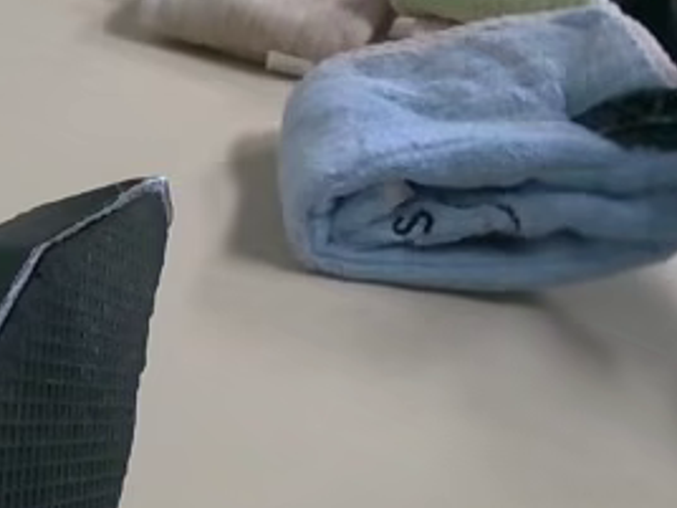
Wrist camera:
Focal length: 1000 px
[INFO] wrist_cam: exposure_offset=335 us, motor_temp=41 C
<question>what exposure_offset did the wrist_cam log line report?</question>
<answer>The exposure_offset was 335 us.</answer>
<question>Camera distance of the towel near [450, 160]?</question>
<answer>Somewhere near 339mm.</answer>
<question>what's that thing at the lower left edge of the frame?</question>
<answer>It's a dark gripper finger with a grid-textured face.</answer>
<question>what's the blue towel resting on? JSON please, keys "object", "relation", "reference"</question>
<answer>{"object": "blue towel", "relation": "on", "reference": "beige flat surface"}</answer>
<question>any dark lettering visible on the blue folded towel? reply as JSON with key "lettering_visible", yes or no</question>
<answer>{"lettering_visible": "yes"}</answer>
